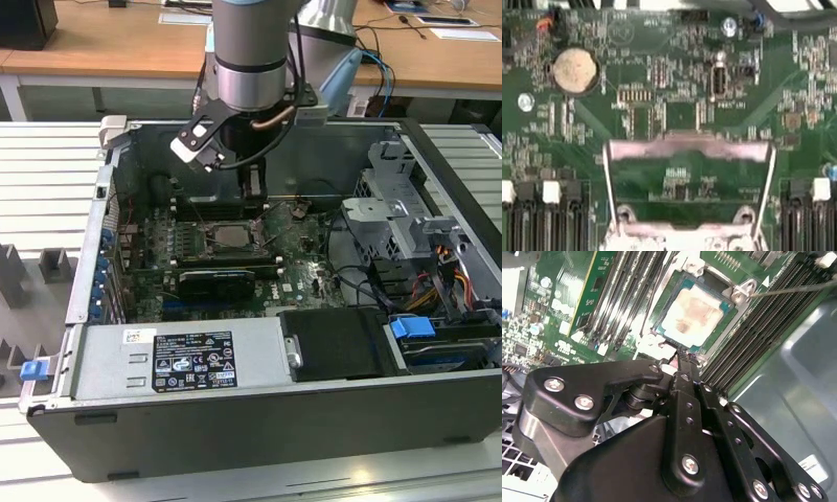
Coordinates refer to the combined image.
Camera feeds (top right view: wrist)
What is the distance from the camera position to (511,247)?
207mm

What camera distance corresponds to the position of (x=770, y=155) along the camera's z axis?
210mm

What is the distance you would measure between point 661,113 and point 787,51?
6.5 cm

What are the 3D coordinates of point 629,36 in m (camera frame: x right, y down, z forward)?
(-0.019, -0.042, 0.215)

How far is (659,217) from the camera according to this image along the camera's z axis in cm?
21.2

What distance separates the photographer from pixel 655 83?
0.21 metres

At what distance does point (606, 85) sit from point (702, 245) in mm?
85

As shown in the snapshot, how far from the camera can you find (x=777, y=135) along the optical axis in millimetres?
213

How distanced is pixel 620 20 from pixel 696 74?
1.74 inches

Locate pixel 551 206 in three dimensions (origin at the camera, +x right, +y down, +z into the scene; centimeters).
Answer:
(-5.1, 3.5, 19.8)

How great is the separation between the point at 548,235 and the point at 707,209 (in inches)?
2.86

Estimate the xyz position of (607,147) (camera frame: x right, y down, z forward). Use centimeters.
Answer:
(-2.8, 1.0, 20.6)

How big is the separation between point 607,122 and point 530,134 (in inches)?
1.42

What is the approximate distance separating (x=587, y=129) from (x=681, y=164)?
4.6 cm

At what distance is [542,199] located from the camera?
0.20 meters

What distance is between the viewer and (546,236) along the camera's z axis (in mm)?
210

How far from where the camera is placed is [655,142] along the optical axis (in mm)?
205

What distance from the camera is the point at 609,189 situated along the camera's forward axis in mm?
202
